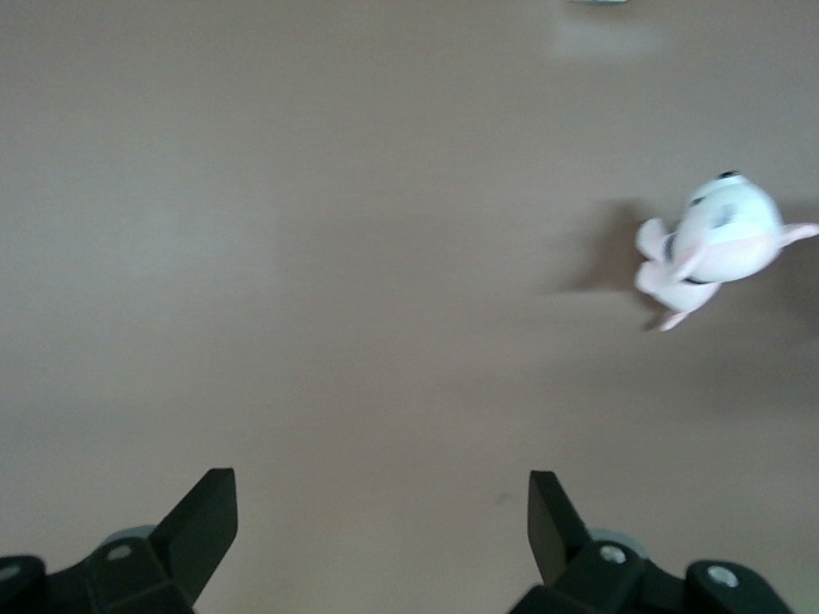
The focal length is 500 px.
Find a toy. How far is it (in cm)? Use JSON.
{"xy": [732, 233], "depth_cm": 49.4}
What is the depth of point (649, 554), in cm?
69.6
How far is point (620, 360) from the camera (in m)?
0.67
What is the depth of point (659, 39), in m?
0.64
